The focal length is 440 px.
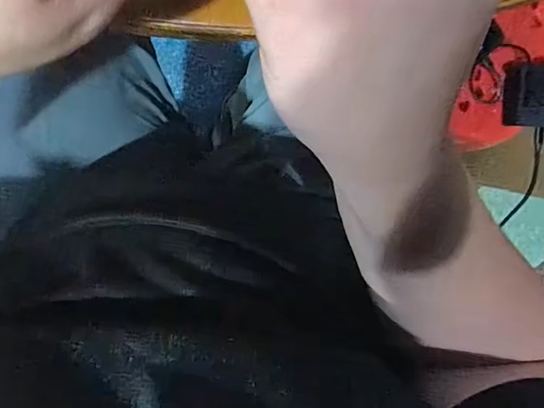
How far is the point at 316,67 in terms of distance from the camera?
143 millimetres

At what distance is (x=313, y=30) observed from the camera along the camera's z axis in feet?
0.45

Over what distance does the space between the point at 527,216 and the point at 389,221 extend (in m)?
1.14

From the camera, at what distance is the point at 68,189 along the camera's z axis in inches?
16.96

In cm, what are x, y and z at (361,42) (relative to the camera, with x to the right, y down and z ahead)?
(2.7, -4.9, 13.7)

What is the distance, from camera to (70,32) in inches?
5.25

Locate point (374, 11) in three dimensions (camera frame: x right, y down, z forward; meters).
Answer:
(0.030, -0.057, 0.133)

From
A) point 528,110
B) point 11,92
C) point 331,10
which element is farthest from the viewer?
point 528,110

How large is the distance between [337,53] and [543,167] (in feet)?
2.62

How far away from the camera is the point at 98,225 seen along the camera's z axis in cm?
29.9

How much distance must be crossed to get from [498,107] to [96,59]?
507 millimetres

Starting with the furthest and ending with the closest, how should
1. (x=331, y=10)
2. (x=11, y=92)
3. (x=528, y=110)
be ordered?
(x=528, y=110) → (x=11, y=92) → (x=331, y=10)

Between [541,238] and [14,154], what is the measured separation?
3.928 ft

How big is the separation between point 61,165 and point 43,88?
3.02 inches

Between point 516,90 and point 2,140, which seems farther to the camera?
point 516,90

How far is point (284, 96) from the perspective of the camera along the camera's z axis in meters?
0.15

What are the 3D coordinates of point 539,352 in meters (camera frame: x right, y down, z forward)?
(0.168, 0.094, 0.291)

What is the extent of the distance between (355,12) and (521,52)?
22.59 inches

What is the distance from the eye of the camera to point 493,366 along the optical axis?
0.30 m

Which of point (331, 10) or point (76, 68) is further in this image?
point (76, 68)

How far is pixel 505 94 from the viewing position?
60.6cm

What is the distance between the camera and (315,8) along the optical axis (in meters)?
0.14

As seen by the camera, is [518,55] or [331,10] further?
[518,55]
